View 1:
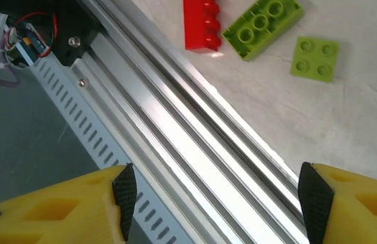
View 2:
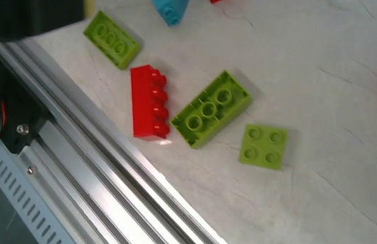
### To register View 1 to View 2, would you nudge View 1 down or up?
down

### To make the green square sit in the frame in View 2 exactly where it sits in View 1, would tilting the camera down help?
yes

